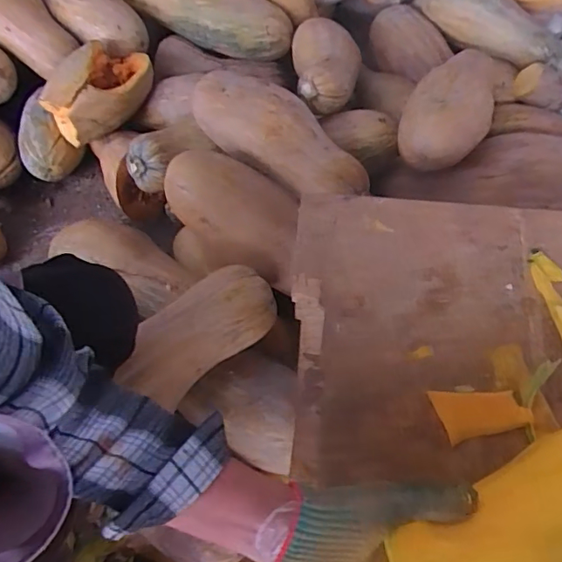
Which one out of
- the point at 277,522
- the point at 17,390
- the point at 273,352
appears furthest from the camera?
the point at 273,352

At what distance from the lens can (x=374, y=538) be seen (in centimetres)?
33.6

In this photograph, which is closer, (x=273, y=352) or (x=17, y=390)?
(x=17, y=390)

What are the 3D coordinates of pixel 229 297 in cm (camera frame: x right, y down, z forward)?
(-6.7, 2.1, 64.4)

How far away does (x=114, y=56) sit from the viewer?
942mm

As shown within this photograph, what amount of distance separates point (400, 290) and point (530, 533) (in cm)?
23.9

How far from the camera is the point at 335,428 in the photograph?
1.444 ft

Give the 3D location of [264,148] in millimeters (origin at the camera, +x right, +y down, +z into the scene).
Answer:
(-24, -195, 736)

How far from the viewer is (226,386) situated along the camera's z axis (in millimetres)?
659

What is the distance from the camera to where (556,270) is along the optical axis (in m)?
0.496

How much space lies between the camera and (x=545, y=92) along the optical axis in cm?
89.9

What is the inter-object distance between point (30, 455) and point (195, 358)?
13.56 inches

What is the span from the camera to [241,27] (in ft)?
3.122

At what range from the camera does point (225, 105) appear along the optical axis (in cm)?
77.0

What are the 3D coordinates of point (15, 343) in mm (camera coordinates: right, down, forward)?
(-160, 38, 301)

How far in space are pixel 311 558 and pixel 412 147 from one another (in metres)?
0.583

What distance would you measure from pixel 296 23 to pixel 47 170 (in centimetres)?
57.5

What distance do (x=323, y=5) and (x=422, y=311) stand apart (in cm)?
82.8

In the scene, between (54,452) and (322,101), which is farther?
(322,101)

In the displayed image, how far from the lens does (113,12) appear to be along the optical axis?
3.031 ft

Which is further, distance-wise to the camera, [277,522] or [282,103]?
[282,103]

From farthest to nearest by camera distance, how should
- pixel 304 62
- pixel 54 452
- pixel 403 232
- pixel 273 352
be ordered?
pixel 304 62
pixel 273 352
pixel 403 232
pixel 54 452

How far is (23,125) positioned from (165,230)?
1.090ft
